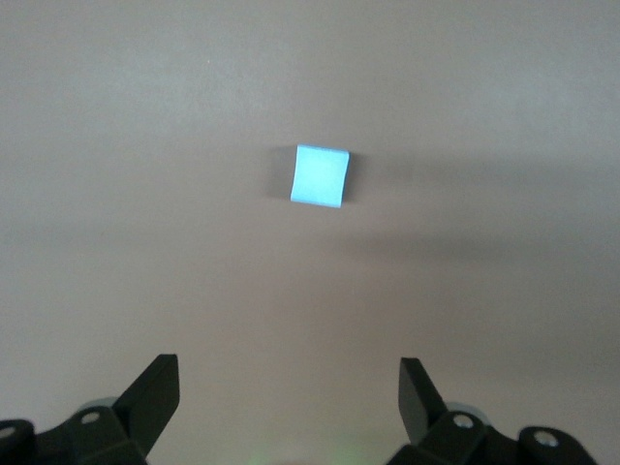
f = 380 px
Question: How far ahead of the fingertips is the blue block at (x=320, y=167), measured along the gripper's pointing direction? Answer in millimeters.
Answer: 263 mm.

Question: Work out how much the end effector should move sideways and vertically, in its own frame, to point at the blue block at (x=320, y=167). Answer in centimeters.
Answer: Right 1.8 cm, up 11.7 cm.

